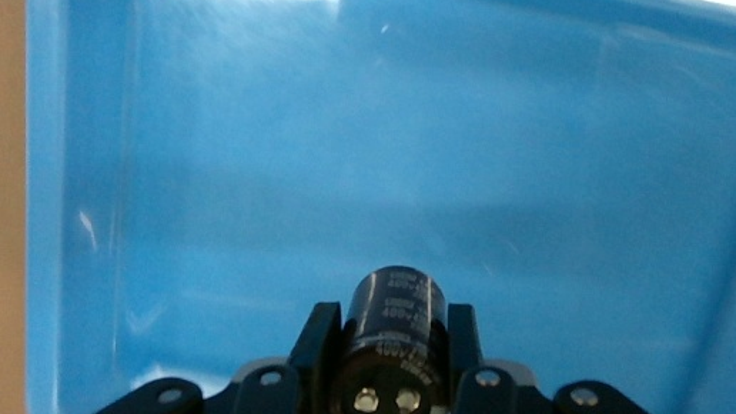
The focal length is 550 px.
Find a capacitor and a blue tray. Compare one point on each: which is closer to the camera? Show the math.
Capacitor: pixel (388, 386), depth ≈ 12.3 cm
Blue tray: pixel (294, 93), depth ≈ 23.3 cm
Compare the depths: 12.3 < 23.3
Closer: capacitor
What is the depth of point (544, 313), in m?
0.26
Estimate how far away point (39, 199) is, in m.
0.21
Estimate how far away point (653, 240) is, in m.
0.25
